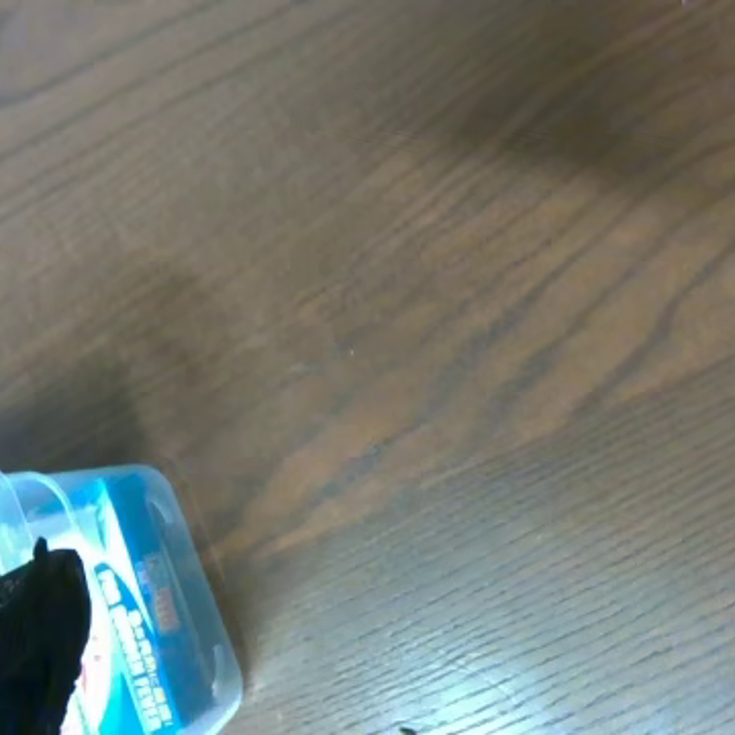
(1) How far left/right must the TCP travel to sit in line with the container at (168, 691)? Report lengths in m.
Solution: 0.090 m to the left
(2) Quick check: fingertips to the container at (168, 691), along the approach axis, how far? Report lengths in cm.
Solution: approx. 9.6 cm
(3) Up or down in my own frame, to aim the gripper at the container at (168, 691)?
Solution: down
